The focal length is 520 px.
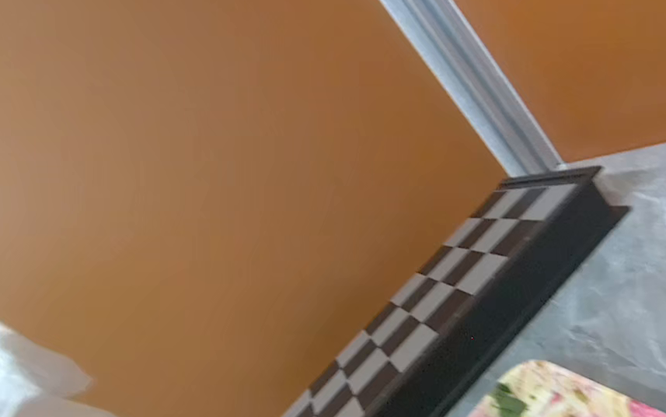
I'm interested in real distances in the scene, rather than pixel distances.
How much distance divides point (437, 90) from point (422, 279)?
22.6 centimetres

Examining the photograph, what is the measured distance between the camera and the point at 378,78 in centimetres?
58.2

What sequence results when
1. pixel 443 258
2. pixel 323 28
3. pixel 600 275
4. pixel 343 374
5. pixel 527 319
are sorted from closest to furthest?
pixel 600 275 < pixel 527 319 < pixel 343 374 < pixel 443 258 < pixel 323 28

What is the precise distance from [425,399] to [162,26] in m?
0.41

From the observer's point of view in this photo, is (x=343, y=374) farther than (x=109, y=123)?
No

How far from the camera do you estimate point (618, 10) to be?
1.276 ft

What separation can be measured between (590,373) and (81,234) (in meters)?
0.46

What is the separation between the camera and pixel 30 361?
5.92 inches

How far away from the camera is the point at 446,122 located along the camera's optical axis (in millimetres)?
592

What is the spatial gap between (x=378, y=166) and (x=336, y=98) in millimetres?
77

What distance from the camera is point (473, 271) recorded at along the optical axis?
382 mm

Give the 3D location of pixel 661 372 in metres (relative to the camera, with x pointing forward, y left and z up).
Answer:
(0.214, -0.153, -0.070)

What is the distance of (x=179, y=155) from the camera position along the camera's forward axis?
1.788 ft

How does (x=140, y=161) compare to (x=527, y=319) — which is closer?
(x=527, y=319)

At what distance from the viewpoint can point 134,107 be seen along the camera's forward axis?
0.54 meters

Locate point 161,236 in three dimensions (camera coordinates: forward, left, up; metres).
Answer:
(0.537, 0.159, -0.029)

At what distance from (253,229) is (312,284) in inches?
3.09

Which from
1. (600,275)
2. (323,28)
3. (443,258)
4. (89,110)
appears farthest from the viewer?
(323,28)

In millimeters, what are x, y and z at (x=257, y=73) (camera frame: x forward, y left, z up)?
(562, 68, 120)

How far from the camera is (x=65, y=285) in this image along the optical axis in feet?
1.71

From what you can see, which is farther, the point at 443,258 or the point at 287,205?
the point at 287,205

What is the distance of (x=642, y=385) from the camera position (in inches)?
8.57

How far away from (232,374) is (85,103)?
26.9 centimetres
